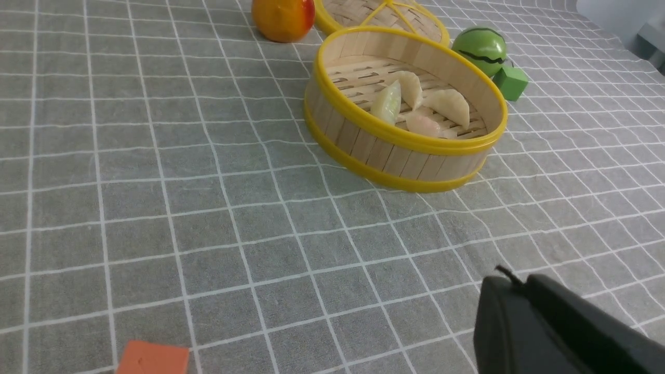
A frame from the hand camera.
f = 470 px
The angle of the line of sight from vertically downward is 49 degrees.
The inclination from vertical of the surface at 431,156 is 1 degree.
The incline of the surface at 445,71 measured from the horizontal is 74 degrees.
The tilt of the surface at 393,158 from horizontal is 83 degrees.
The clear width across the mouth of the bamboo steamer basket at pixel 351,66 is 208 mm.
